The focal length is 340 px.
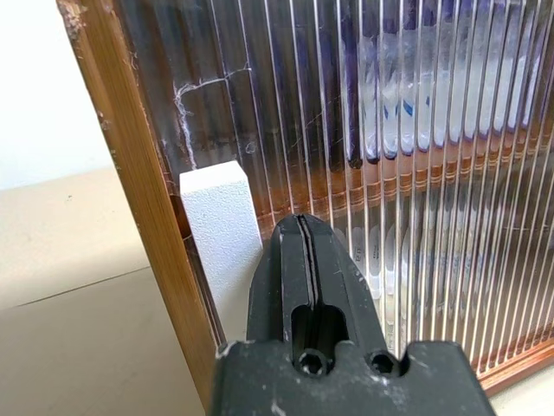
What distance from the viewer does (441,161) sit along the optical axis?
5.33 inches

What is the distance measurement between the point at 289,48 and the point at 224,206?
0.052m

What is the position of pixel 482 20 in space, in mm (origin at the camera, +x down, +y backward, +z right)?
(-65, -116, 70)

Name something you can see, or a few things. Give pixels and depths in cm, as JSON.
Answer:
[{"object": "white handle", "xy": [221, 234], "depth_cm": 9.3}]

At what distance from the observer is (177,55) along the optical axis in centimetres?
8.9

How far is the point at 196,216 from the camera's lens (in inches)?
3.50

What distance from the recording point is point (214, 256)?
0.310 ft

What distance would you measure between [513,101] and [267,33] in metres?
0.101

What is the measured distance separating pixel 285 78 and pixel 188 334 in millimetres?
87

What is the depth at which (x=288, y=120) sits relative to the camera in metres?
0.106

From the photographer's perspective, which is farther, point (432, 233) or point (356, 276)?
point (432, 233)

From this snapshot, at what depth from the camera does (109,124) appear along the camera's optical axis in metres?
0.083

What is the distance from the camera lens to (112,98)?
0.264 ft

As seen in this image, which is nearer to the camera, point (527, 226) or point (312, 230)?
point (312, 230)

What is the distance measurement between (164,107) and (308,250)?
55mm

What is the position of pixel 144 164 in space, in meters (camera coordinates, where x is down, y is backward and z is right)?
(-0.012, -0.090, -0.035)

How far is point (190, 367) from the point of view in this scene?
117 millimetres

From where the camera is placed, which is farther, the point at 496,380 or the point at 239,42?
the point at 496,380
